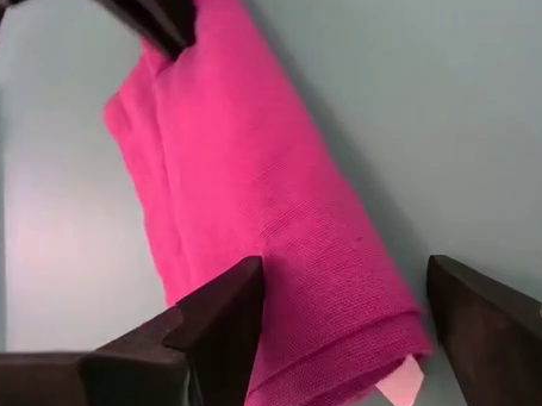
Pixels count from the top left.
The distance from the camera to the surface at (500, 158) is 11 centimetres.
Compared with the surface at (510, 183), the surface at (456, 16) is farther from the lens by 2 centimetres.
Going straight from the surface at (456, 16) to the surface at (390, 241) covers 8 centimetres.
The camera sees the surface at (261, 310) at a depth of 10 centimetres.
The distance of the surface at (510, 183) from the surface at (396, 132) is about 4 centimetres.
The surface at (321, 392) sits 10 centimetres from the camera.
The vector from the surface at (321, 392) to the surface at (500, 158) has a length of 8 centimetres.
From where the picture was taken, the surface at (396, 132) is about 13 centimetres away.
